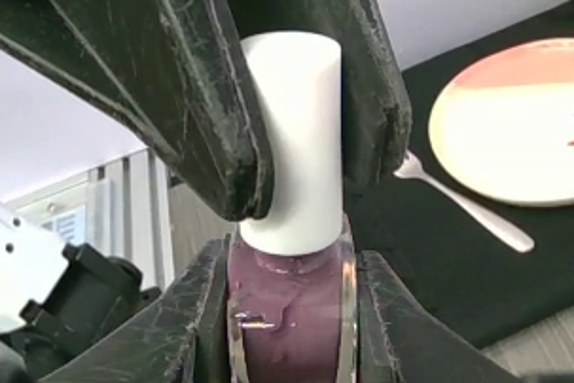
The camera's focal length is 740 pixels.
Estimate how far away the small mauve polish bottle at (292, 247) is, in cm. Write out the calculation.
True size: about 1.9 cm
Opposite edges: (230, 247), (351, 247)
Size in pixels = 351 - 230 = 121 px
Depth = focal length * true size / size in pixels = 740 * 1.9 / 121 = 11.6 cm
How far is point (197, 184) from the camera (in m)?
0.109
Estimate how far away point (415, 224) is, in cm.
60.8
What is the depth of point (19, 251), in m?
0.466
